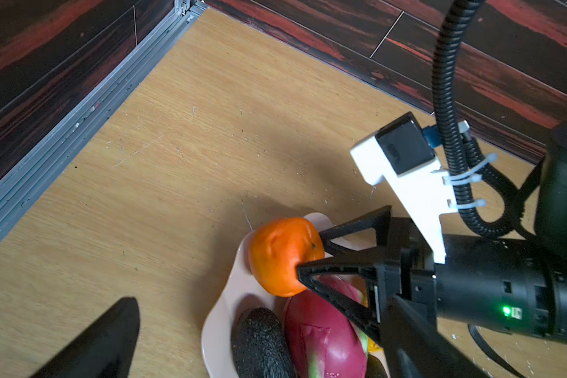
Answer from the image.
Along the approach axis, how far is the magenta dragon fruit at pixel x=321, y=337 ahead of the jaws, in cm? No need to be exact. The axial distance from the jaws to the magenta dragon fruit at pixel x=321, y=337 is 7 centimetres.
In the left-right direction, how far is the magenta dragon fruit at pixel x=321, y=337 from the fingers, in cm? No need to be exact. Seen from the wrist camera, the magenta dragon fruit at pixel x=321, y=337 is offset from the fingertips by 7 centimetres to the right.
